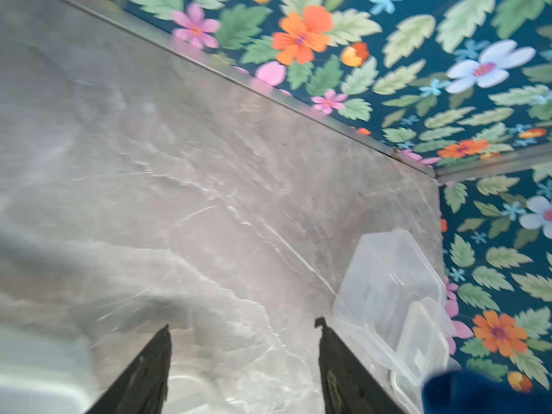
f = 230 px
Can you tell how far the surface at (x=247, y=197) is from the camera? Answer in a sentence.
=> The surface at (x=247, y=197) sits about 314 mm away.
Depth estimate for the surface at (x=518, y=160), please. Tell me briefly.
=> 599 mm or so.
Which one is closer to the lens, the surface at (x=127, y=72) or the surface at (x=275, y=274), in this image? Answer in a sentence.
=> That's the surface at (x=127, y=72).
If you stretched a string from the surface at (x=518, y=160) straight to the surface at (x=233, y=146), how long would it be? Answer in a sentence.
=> It's about 675 mm.
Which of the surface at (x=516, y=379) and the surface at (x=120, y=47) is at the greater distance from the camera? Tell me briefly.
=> Farther: the surface at (x=516, y=379)
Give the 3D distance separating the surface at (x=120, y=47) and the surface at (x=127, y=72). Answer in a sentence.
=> That's roughly 28 mm.
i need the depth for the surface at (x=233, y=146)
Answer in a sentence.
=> It's about 311 mm away.
